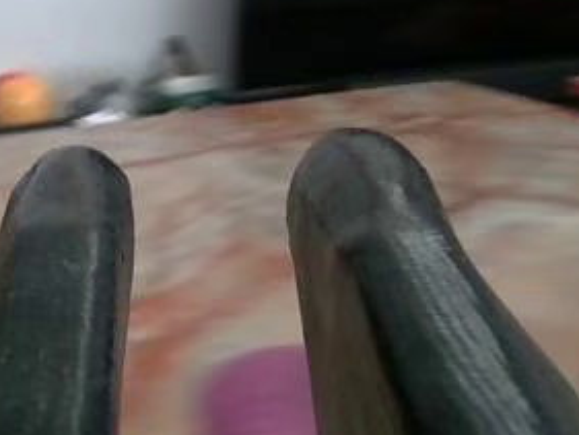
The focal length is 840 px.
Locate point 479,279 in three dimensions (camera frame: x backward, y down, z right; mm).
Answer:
(-76, 5, 16)

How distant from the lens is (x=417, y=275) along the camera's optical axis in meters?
0.073

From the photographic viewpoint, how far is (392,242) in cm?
7.7

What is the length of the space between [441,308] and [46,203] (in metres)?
0.040

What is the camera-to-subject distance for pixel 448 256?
0.076 m

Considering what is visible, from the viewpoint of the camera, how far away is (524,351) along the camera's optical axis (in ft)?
0.226

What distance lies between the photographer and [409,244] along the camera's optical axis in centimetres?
7.7

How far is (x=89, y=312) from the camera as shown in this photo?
2.60 inches

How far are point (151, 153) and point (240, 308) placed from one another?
1.046ft

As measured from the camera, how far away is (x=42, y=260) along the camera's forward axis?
71 millimetres

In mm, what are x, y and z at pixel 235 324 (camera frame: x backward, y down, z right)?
(-475, 59, -31)

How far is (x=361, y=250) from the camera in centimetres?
7.6

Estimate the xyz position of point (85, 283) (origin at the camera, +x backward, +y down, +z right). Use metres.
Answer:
(-0.069, 0.006, -0.017)

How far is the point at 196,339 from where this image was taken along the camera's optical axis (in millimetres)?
458
